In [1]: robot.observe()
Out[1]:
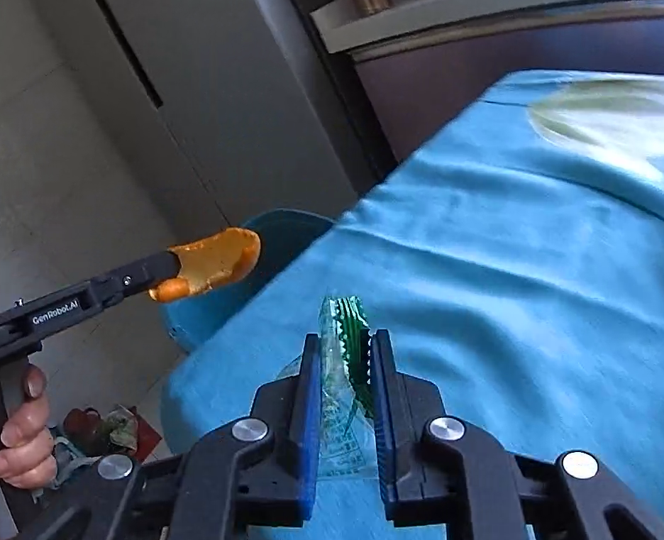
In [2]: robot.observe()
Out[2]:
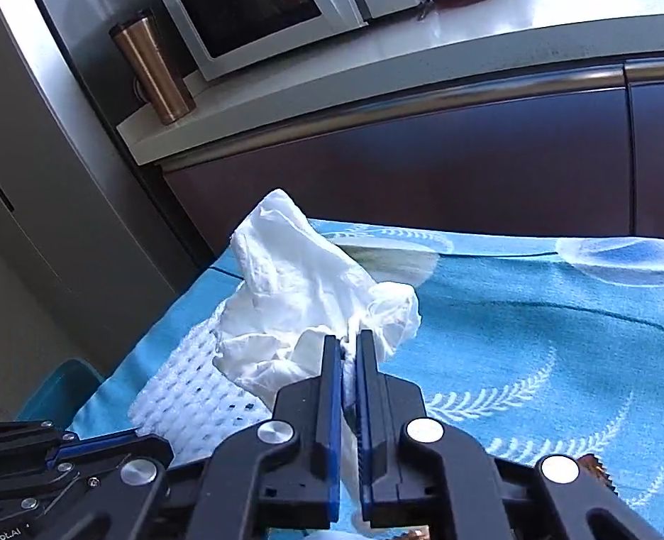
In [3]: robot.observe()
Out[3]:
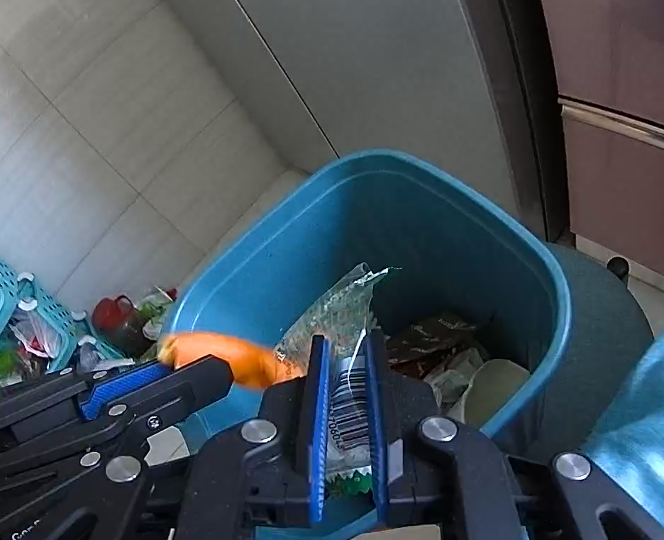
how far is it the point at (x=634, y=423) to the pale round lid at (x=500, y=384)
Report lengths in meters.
approximately 0.181 metres
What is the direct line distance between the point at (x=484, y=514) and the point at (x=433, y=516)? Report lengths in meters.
approximately 0.014 metres
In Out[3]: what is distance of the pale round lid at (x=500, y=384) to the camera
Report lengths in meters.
approximately 0.260 metres
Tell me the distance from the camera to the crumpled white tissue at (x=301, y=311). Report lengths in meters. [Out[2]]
approximately 0.155 metres
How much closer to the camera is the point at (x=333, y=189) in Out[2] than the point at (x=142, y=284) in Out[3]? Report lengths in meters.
0.749 metres
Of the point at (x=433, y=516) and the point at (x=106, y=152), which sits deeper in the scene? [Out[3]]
the point at (x=106, y=152)
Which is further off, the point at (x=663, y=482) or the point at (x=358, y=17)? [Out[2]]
the point at (x=358, y=17)
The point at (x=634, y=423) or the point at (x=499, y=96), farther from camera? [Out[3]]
the point at (x=499, y=96)
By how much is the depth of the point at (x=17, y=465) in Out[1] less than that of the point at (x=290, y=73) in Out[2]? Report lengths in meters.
0.388 metres
